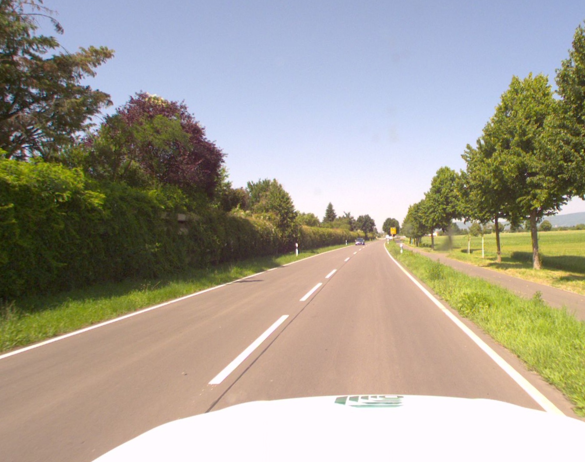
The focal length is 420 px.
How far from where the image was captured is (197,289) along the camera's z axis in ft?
45.1

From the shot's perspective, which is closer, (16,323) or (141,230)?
(16,323)

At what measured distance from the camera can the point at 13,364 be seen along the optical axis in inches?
239

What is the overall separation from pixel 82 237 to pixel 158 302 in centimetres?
275

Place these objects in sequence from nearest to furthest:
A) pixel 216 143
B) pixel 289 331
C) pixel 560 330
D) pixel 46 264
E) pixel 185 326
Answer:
1. pixel 560 330
2. pixel 289 331
3. pixel 185 326
4. pixel 46 264
5. pixel 216 143

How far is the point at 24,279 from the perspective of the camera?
10296 millimetres

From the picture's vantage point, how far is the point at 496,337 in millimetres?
5759

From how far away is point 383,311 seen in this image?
8513 mm

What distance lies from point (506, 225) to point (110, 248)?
26194 millimetres

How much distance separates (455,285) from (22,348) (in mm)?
8794

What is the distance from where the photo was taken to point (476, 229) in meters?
45.0

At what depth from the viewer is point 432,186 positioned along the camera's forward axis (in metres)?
52.9

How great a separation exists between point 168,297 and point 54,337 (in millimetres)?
4324

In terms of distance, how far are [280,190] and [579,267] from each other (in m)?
25.2

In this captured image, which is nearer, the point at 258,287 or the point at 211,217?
the point at 258,287

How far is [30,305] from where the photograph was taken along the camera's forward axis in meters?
9.84

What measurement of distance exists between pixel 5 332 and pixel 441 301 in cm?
811

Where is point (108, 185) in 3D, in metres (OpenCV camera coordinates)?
(-5.38, -1.35, 14.04)

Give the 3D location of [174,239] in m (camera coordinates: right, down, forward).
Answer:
(-4.43, 0.34, 17.65)

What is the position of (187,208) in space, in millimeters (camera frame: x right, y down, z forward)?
(-4476, -1002, 19984)

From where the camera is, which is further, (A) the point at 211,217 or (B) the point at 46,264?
(A) the point at 211,217

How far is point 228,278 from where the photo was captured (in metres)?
16.7

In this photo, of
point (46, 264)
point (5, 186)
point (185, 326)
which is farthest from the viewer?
point (46, 264)
